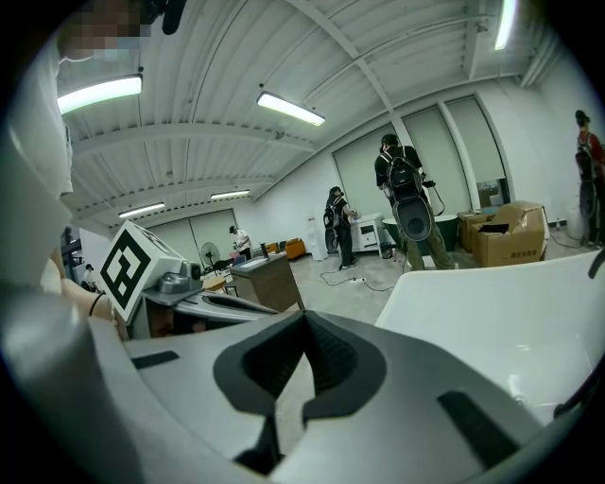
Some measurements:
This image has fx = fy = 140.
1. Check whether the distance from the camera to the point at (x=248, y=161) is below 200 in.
yep
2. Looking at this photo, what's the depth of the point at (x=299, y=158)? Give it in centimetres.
The point at (x=299, y=158) sits about 384.8 cm away.
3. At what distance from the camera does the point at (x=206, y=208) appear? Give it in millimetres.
4857 mm from the camera.
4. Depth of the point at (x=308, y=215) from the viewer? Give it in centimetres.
447.0 cm, roughly.
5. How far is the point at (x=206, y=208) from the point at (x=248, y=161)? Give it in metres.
~2.906 m
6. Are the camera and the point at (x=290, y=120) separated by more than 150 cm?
yep
